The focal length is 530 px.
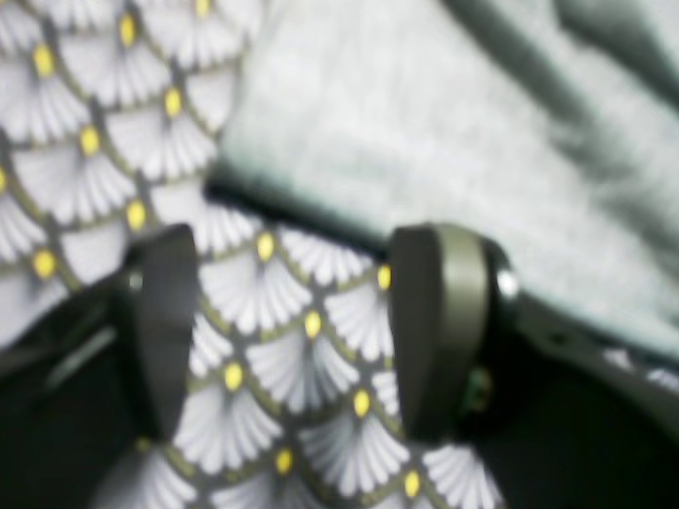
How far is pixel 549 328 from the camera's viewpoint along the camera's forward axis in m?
0.086

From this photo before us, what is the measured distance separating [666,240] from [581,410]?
5.58 inches

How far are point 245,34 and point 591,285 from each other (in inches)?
5.60

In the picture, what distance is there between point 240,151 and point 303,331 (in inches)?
2.20

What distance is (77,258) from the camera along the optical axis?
141mm

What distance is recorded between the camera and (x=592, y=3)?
0.216 meters

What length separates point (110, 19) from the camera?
0.166m

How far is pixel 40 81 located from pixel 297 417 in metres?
0.123

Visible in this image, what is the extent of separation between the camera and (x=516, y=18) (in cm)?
20.4

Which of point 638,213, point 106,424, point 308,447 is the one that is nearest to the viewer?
point 106,424

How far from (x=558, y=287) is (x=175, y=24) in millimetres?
150

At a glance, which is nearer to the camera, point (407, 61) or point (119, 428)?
point (119, 428)

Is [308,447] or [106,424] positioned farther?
[308,447]

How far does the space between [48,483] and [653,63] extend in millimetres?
242

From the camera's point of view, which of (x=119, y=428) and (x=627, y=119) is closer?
(x=119, y=428)

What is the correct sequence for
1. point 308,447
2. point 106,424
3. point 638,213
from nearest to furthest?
point 106,424
point 308,447
point 638,213

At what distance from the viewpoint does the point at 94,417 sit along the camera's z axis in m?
0.078

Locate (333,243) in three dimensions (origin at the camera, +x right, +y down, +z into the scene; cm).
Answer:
(-0.2, -0.3, 16.5)

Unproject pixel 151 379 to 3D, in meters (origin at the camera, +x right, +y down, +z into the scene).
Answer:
(-0.033, 0.022, 0.089)

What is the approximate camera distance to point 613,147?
7.58 inches

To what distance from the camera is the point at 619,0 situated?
21.7cm

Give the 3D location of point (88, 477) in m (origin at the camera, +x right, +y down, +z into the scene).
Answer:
(-0.039, 0.035, 0.077)

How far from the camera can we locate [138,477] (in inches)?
5.07
